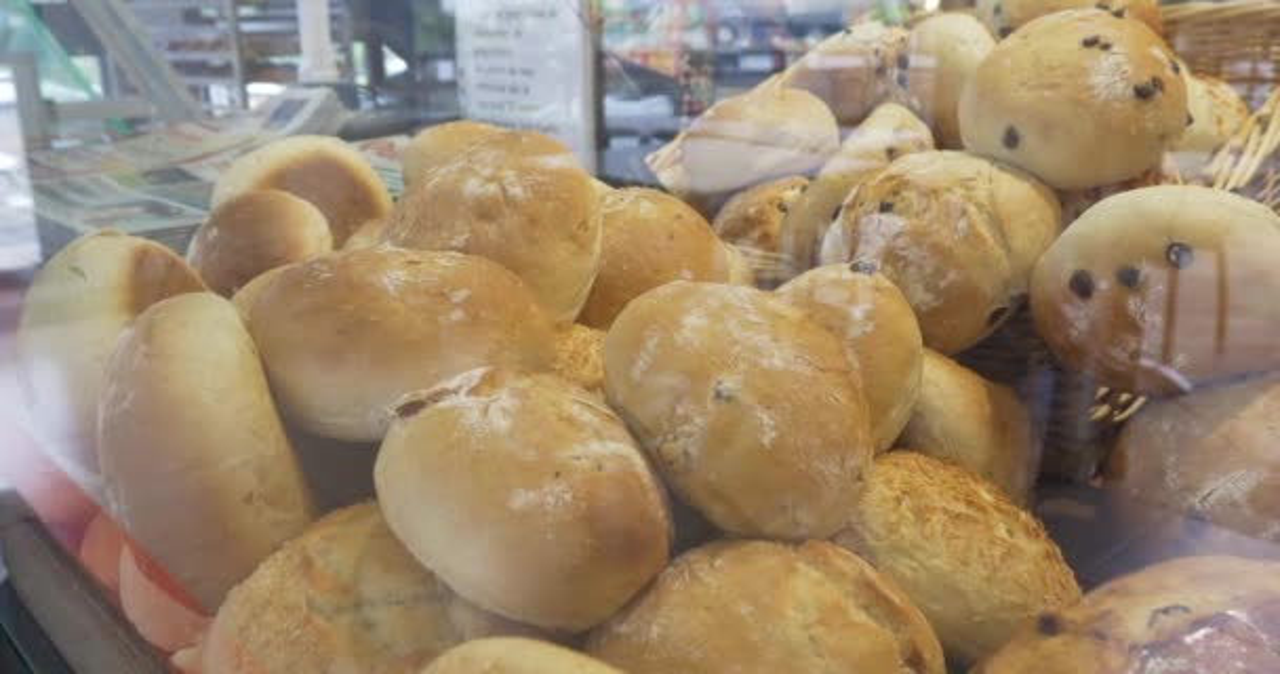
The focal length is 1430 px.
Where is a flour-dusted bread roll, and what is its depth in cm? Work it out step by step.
Location: (198, 445)
Edges: (165, 302), (220, 601)
Apparent size = sqrt((220 - 165)**2 + (601 - 302)**2) = 304 px
Physical size ~ 10.5 cm
Depth = focal length * physical size / apparent size = 1430 * 10.5 / 304 = 49.4 cm
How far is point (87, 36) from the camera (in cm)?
63.8
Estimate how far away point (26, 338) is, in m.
0.589
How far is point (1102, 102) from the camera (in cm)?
66.0
